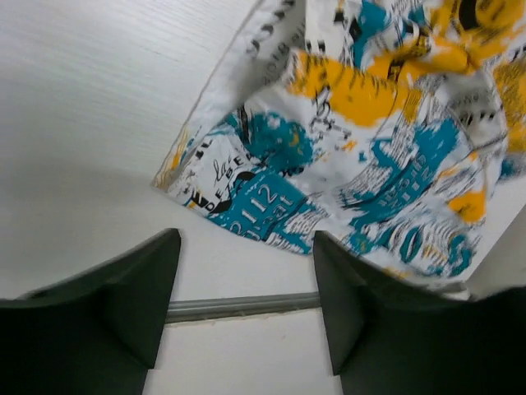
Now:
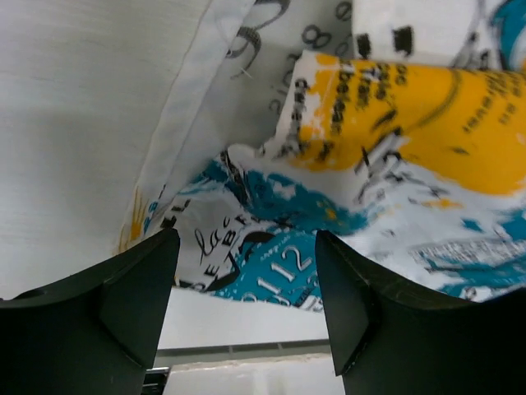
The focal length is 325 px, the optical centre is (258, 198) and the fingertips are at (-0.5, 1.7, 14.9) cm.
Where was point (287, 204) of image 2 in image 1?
[274, 134]
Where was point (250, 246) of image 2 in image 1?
[239, 182]
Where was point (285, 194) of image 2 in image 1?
[274, 125]
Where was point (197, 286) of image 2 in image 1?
[210, 206]
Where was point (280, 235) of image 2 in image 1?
[259, 174]
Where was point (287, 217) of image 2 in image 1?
[266, 156]
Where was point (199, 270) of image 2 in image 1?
[213, 191]
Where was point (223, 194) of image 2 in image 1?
[233, 137]
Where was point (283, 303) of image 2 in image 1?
[255, 238]
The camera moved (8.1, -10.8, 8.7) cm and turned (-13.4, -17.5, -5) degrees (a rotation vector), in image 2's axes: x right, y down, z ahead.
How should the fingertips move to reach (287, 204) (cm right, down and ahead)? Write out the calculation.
Same point in image 1: (274, 134)
Lens distortion: small
With the camera's turn undone = (274, 134) rotated by (13.4, 17.5, 5) degrees = (395, 48)
Disparity in y = 48 - 204 = -156 px
Pixels from centre = 48 - 198 = -150 px
Depth = (focal length * move down - pixels from centre * move ahead) / disparity = (325 * (-10.8) - (-150) * 8.7) / (-156) = (-3510 - (-1305)) / (-156) = -2205 / (-156) = 14.1 cm
Right of the camera = (x - centre x) * depth / focal length = (287 - 258) * 14.1 / 325 = 1.3 cm
Down from the camera = (y - centre y) * depth / focal length = (204 - 198) * 14.1 / 325 = 0.3 cm
From the fingertips = (right, down, depth) - fingertips = (1.3, 0.3, 14.1) - (-0.5, 1.7, 14.9) = (1.8, -1.4, -0.8) cm
Would the fingertips close on that exact spot? maybe
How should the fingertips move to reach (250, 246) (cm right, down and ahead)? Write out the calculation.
Same point in image 1: (239, 182)
Lens distortion: small
With the camera's turn undone = (239, 182) rotated by (13.4, 17.5, 5) degrees = (347, 104)
Disparity in y = 104 - 246 = -142 px
Pixels from centre = 104 - 198 = -94 px
Depth = (focal length * move down - pixels from centre * move ahead) / disparity = (325 * (-10.8) - (-94) * 8.7) / (-142) = (-3510 - (-817.8)) / (-142) = -2692.2 / (-142) = 19.0 cm
Right of the camera = (x - centre x) * depth / focal length = (250 - 258) * 19.0 / 325 = -0.5 cm
Down from the camera = (y - centre y) * depth / focal length = (246 - 198) * 19.0 / 325 = 2.8 cm
From the fingertips = (right, down, depth) - fingertips = (-0.5, 2.8, 19.0) - (-0.5, 1.7, 14.9) = (0.0, 1.1, 4.1) cm
Would the fingertips close on that exact spot? no
